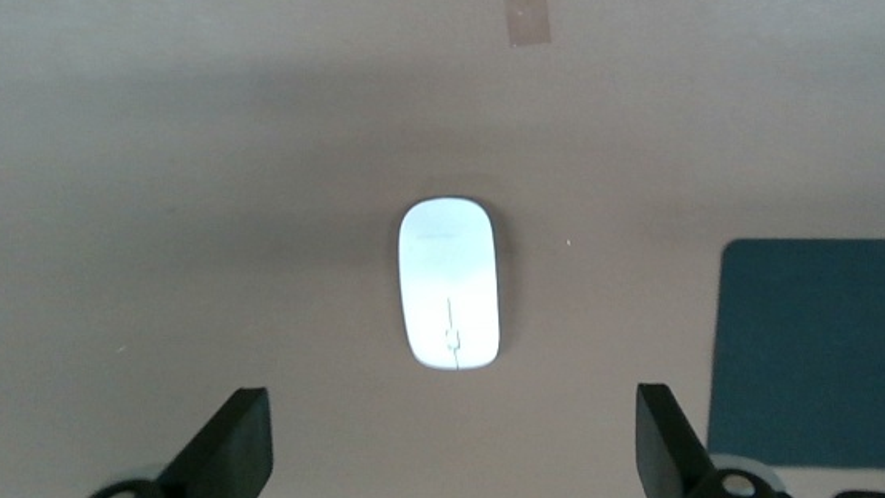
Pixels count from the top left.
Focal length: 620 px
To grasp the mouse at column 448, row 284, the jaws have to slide left.
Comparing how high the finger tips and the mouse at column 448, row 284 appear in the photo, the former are lower.
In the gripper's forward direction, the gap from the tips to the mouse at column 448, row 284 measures 20.9 centimetres.
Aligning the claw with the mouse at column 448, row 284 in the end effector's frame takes 1.9 centimetres left and 3.0 centimetres down.
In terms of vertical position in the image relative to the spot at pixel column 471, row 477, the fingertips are further up.
